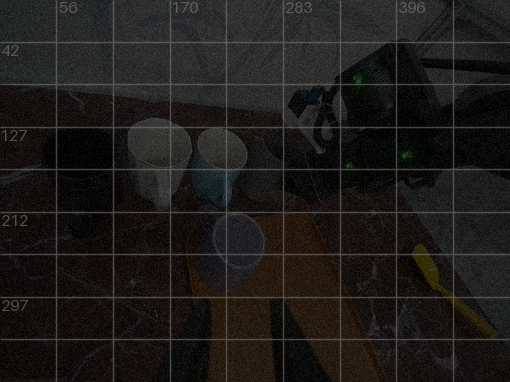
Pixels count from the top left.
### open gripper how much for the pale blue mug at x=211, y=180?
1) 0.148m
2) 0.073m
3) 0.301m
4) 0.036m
2

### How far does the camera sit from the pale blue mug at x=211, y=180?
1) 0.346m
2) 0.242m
1

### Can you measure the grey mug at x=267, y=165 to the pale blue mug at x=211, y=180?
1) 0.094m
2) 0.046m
1

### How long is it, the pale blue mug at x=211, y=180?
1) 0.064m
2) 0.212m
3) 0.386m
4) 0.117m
4

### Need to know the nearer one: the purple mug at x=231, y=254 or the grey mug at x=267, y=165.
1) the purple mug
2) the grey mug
1

